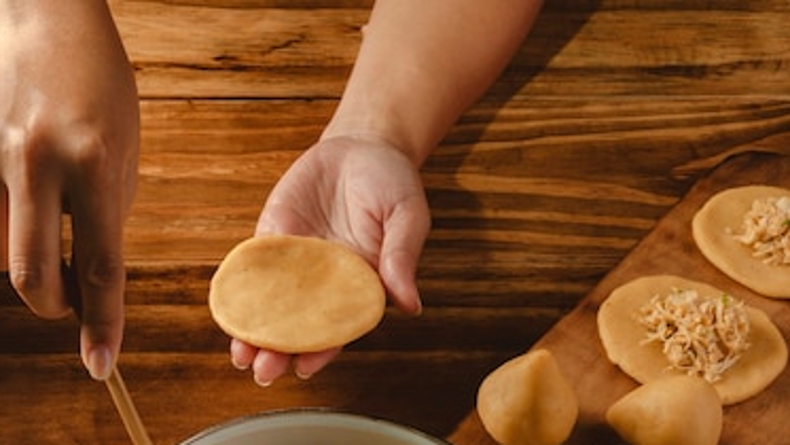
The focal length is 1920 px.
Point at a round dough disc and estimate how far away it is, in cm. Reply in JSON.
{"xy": [655, 361], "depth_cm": 102.4}
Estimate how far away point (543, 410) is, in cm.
95.2
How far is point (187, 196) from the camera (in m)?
1.111
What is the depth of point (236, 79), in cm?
119.4
